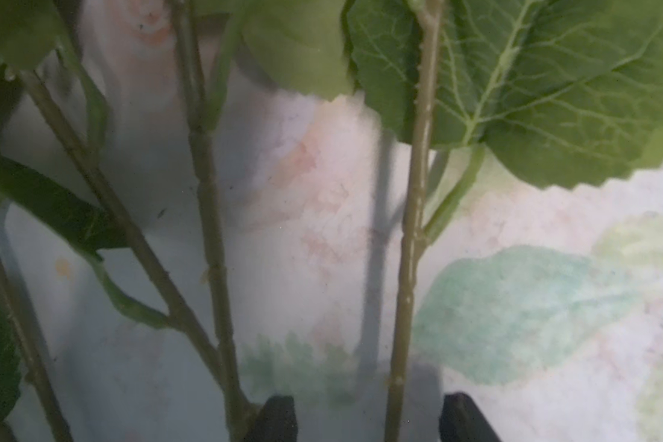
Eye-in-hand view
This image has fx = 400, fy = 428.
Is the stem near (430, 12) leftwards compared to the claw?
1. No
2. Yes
1
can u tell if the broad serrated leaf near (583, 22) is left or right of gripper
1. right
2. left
1
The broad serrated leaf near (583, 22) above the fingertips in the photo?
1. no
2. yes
2
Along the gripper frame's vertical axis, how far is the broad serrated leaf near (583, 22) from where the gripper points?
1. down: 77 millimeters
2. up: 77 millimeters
2
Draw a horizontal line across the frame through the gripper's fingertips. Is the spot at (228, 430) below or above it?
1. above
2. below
2
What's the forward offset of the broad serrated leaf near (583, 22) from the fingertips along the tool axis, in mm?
15 millimeters.
